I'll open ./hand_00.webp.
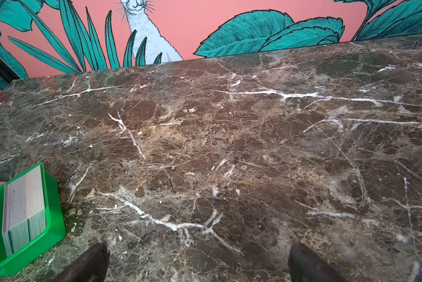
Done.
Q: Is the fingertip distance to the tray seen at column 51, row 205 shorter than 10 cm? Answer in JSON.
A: {"estimate": false}
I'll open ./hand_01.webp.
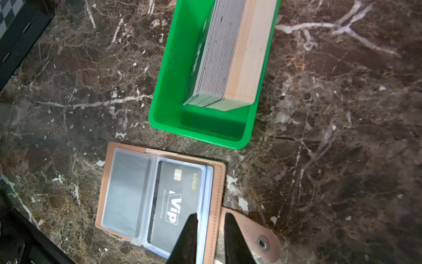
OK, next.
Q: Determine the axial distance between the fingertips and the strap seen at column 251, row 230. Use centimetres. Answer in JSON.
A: {"estimate_cm": 2.0}
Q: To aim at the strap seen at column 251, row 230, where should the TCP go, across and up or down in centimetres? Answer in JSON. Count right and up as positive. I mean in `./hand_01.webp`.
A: {"right_cm": 3.8, "up_cm": -4.0}
